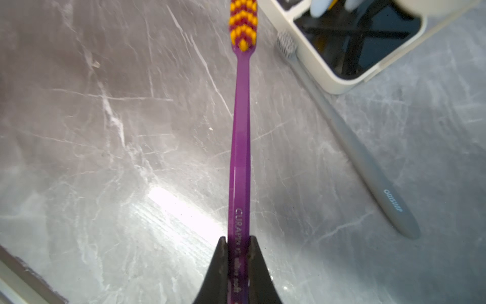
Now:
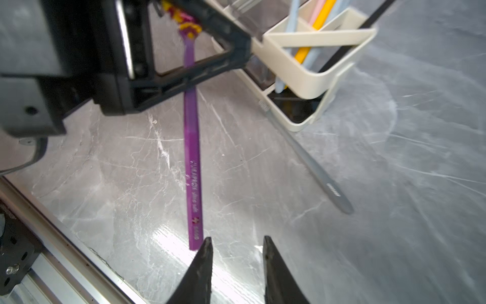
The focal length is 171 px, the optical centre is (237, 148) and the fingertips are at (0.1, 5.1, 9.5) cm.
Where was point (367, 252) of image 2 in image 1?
[428, 293]
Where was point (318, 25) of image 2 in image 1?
out of view
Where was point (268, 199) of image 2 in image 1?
[281, 205]
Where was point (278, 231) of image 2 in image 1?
[294, 253]
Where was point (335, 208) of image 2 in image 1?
[387, 225]
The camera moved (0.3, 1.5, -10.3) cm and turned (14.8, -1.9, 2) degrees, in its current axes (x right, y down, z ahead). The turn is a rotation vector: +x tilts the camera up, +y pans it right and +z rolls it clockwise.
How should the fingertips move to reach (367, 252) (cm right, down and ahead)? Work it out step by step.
Match in image 1: (428, 293)
Lens distortion: small
Without the rotation = (428, 293) rotated by (-14.8, 1.9, -2) degrees = (518, 394)
Disparity in x = 518 - 367 = 151 px
Pixels from centre = 518 - 237 = 281 px
Depth = (focal length × move right - pixels from centre × move ahead) / disparity = (171 × 0.3 - 281 × (-10.3)) / 151 = (51.3 - (-2894.3)) / 151 = 2945.6 / 151 = 19.5 cm
Right of the camera ≈ 14.9 cm
Down from the camera ≈ 11.1 cm
Offset = (right, down, depth) - fingertips = (14.9, 11.1, 19.5) - (0.1, 5.1, 9.5) = (14.8, 6.0, 10.0) cm
Is that point where the fingertips would close? no
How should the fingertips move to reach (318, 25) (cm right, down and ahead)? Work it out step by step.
Match in image 1: out of view, so can't triangulate
Estimated depth ≈ 17.6 cm
Right of the camera ≈ 8.3 cm
Down from the camera ≈ -11.8 cm
Offset = (right, down, depth) - fingertips = (8.3, -11.8, 17.6) - (0.1, 5.1, 9.5) = (8.2, -16.9, 8.1) cm
Is that point where the fingertips would close? no
